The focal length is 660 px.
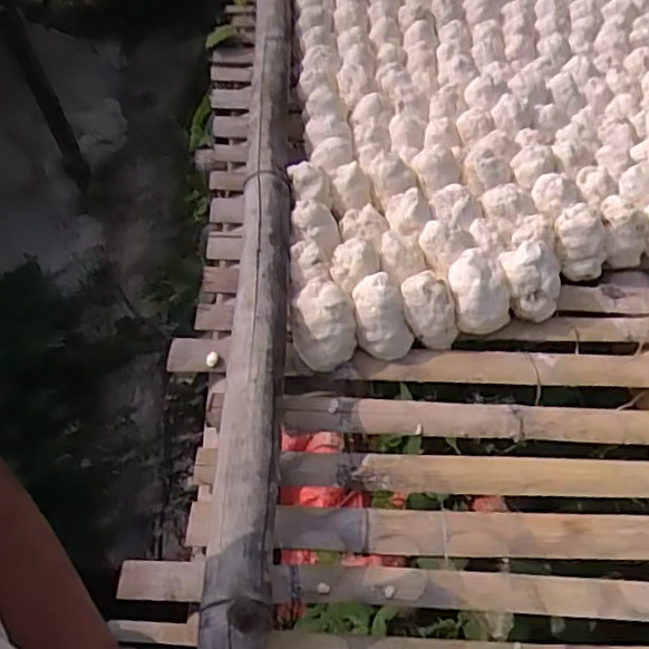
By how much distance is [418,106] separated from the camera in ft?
3.213

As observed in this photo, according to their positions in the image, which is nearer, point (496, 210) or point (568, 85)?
point (496, 210)

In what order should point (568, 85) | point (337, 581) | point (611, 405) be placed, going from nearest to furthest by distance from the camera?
point (337, 581) → point (611, 405) → point (568, 85)

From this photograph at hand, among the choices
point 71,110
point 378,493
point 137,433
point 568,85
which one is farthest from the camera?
point 71,110

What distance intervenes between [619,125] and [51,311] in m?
1.205

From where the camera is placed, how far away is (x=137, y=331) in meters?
1.645

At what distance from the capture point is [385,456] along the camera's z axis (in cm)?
72.0

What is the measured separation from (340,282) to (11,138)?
4.222ft

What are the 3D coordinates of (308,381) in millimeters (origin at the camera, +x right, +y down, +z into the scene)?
(-19, 68, 785)

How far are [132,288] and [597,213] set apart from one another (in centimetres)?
118.1

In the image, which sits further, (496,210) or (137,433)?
(137,433)

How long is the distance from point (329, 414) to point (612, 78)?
74.5 cm

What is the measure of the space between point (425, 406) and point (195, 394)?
0.851 meters

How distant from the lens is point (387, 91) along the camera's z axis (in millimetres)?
1002

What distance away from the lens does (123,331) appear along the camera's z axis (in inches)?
65.08

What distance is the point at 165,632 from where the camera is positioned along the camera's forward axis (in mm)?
601

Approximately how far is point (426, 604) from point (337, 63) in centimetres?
76.4

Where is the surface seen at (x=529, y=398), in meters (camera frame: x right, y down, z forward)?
(0.242, 0.088, 0.785)

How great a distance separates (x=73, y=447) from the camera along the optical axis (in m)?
1.253

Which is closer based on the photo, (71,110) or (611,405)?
(611,405)

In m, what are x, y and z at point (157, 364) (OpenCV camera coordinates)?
(-0.392, 0.093, 1.559)

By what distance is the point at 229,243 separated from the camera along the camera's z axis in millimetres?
889

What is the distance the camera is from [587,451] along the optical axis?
751mm
